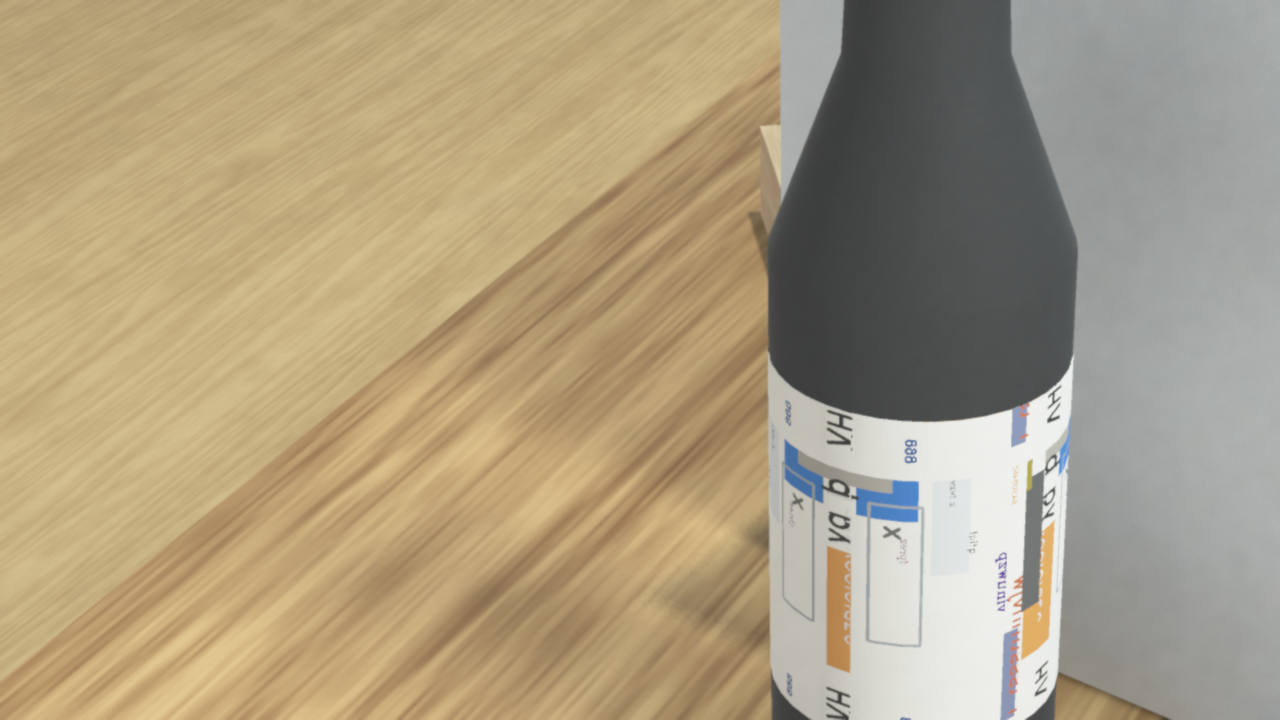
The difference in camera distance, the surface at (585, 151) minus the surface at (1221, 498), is 179 centimetres.
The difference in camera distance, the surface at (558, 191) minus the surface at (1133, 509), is 171 centimetres.
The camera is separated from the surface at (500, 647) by 67 centimetres.
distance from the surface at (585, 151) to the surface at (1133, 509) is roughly 180 centimetres
